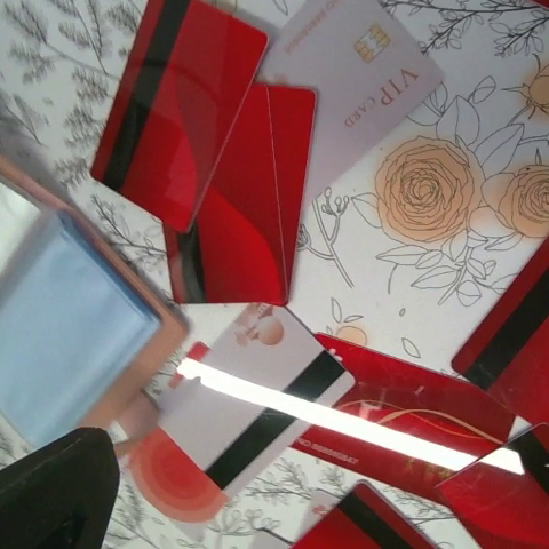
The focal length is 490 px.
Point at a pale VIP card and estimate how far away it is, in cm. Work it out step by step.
Position in the image: (345, 52)
Endpoints: (280, 36), (379, 140)
Apparent span = sqrt((379 - 280)**2 + (140 - 36)**2) = 144 px
Real span ~ 5.5 cm
Distance = focal length * real span / apparent span = 490 * 5.5 / 144 = 18.7 cm
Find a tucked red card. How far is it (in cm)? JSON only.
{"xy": [410, 399], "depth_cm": 19.7}
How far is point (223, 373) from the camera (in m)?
0.215
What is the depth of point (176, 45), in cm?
19.6
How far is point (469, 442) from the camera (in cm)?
19.4
